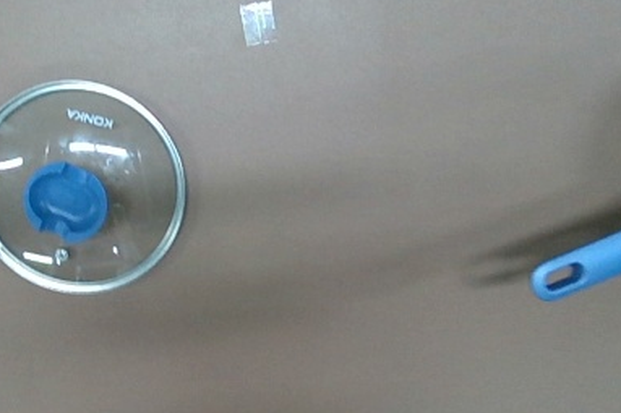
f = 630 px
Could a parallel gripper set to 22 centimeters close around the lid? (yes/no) Yes
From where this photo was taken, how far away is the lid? Around 45.2 centimeters
